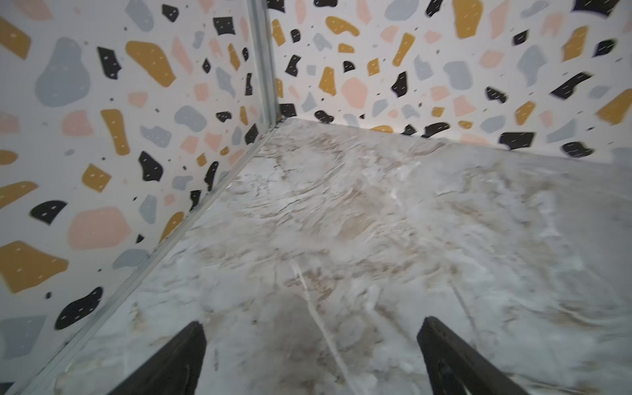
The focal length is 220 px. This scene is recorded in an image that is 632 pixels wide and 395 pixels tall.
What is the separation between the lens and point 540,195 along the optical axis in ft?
1.097

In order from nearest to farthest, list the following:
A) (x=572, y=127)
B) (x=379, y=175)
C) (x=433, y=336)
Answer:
(x=433, y=336), (x=379, y=175), (x=572, y=127)

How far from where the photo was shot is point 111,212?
10.84 inches

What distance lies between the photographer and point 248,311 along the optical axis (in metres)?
0.227

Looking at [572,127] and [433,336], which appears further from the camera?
[572,127]

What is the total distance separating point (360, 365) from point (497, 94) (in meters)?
0.489

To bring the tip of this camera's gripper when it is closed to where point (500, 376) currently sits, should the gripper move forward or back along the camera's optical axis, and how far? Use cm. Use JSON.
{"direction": "back", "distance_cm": 3.0}

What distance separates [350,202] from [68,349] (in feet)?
1.228

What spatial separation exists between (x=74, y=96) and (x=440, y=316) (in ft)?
1.388

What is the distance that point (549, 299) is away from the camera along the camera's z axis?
8.98 inches

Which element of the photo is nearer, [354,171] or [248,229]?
[248,229]

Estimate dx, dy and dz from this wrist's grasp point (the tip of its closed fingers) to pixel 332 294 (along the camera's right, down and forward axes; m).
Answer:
(0.022, 0.036, 0.143)

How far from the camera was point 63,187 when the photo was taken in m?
0.229

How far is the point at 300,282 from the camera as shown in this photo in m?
0.247

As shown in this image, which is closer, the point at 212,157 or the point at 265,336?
the point at 265,336

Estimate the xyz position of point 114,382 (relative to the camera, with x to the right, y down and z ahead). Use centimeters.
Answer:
(-17.0, 14.0, 18.9)

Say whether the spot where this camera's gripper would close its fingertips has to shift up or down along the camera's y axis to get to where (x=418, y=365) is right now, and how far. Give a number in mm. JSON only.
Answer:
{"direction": "down", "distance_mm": 78}

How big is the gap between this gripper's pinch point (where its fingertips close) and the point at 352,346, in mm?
134

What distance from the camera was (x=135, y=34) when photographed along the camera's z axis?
0.866ft

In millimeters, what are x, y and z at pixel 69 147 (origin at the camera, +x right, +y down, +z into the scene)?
(-251, -59, 228)

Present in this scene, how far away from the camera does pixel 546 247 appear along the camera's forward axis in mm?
271

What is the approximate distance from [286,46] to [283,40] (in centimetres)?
1.1

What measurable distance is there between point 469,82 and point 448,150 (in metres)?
0.119

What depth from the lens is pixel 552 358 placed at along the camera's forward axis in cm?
19.3

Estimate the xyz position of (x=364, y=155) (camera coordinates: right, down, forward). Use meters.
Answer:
(0.099, -0.091, 0.417)

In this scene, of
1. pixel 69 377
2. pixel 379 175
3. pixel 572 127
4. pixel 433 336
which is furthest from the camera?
pixel 572 127

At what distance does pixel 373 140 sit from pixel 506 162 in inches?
9.19
